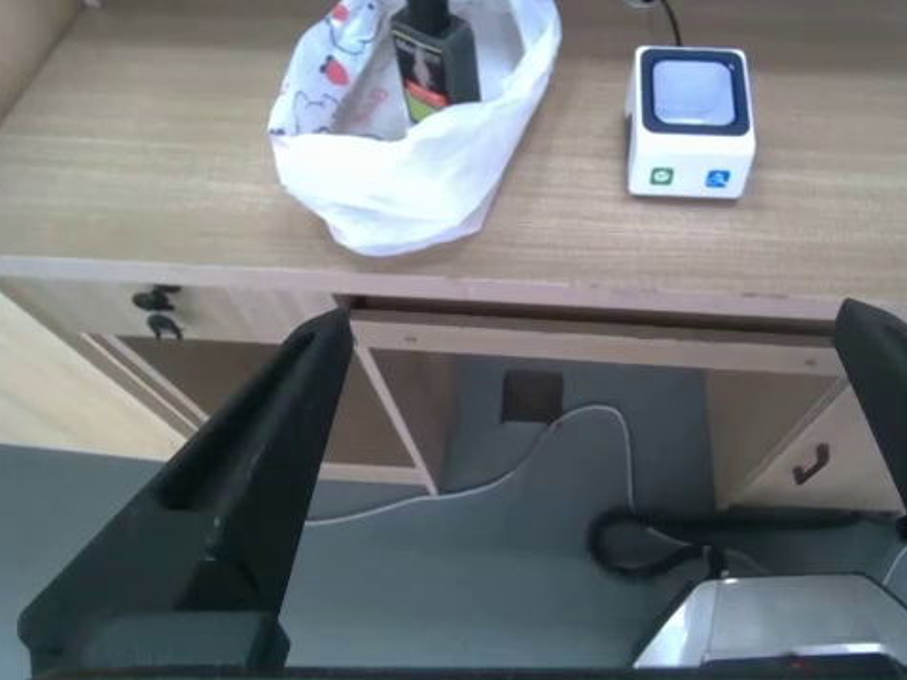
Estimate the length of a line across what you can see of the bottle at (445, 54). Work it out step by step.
Actual size ≈ 6.7 cm
Edge pixels: (398, 64), (476, 49)
Apparent size = √((476 − 398)² + (64 − 49)²) = 79 px
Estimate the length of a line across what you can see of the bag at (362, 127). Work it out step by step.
Actual size ≈ 19.3 cm
Edge pixels: (269, 127), (523, 127)
Apparent size = 523 − 269 = 254 px
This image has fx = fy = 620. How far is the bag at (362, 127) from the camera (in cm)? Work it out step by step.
Depth = focal length × actual size / apparent size = 620 × 19.3 / 254 = 47.1 cm
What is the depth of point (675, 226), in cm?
51.1
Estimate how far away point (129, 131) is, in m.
0.561
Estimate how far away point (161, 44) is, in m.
0.623
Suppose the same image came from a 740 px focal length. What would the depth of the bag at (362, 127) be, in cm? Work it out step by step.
Depth = focal length × actual size / apparent size = 740 × 19.3 / 254 = 56.2 cm
